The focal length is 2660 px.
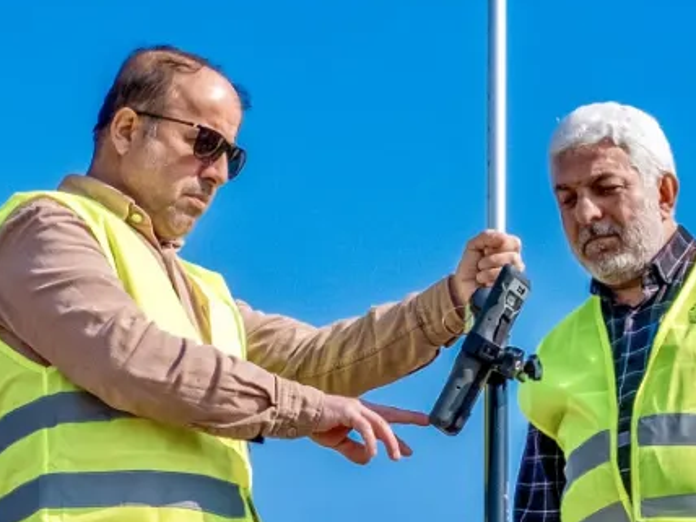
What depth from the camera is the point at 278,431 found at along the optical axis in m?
6.31

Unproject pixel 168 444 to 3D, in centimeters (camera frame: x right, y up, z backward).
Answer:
(-43, -44, -638)

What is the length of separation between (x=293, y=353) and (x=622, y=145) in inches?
47.2

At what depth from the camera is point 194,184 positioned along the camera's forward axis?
22.8ft

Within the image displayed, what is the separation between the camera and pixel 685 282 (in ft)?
22.4

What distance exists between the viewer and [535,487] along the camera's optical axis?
23.3 ft

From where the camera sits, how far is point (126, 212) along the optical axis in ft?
22.4

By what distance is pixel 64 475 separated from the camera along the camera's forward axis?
20.7ft

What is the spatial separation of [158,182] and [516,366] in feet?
3.47

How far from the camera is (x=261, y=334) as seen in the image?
7.56m

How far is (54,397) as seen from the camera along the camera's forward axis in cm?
640

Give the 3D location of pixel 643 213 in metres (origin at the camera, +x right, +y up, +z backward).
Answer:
(0.75, 0.12, -6.85)

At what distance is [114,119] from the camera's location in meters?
6.94

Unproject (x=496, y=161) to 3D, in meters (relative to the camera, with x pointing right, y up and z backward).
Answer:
(0.39, 0.26, -7.06)

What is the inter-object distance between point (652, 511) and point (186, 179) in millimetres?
1490

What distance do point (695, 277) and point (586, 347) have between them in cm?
34

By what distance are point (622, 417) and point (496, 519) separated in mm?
414

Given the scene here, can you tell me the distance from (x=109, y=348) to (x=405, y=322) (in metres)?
1.35
